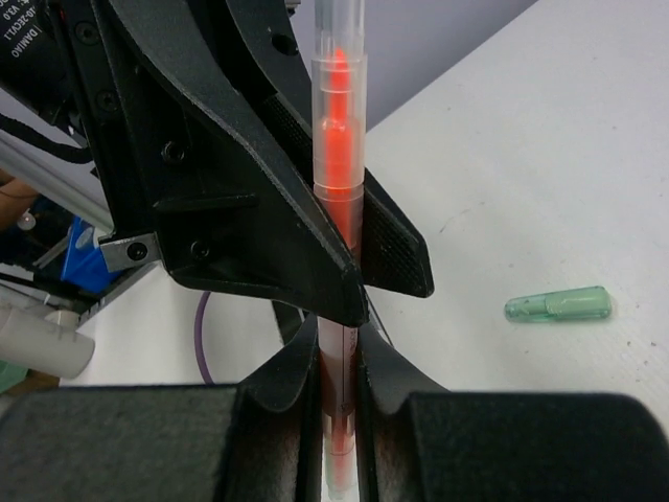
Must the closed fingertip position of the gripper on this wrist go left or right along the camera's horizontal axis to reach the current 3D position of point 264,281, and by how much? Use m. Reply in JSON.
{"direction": "left", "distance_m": 0.018}

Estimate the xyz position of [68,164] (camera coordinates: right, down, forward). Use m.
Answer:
(-0.412, -0.139, 0.611)

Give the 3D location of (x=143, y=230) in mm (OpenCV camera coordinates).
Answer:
(-65, -9, 133)

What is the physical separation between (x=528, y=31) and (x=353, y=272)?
0.663 metres

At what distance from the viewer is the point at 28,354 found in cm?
67.0

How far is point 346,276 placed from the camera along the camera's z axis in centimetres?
7.7

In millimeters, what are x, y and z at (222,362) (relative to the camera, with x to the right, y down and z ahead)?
(-164, 143, 558)

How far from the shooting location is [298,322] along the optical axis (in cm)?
52.1

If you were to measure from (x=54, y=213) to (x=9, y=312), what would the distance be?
0.745 metres

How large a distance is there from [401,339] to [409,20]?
1.592 ft

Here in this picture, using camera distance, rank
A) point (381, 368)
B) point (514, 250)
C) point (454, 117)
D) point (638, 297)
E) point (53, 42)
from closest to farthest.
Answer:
point (381, 368) → point (53, 42) → point (638, 297) → point (514, 250) → point (454, 117)

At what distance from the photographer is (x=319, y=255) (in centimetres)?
8.0

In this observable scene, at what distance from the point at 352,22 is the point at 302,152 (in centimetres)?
3.1

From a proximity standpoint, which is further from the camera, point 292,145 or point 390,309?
point 390,309

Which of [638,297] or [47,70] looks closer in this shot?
[47,70]

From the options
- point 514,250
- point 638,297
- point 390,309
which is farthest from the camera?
point 390,309

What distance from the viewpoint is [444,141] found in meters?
0.560

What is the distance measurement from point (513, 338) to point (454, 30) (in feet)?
1.692

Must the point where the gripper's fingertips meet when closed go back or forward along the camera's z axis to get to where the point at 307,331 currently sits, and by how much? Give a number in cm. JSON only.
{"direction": "back", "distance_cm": 3.3}

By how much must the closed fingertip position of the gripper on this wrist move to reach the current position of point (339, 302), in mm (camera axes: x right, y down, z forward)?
(1, -9, -69)

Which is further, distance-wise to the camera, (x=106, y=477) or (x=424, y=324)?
(x=424, y=324)

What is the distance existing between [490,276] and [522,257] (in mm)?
36

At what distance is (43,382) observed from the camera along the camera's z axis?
1.980 meters

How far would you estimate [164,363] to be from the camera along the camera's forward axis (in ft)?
2.043

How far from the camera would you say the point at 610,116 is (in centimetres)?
44.2

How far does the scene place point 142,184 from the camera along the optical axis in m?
0.116

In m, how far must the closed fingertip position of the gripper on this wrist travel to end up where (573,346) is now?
0.283
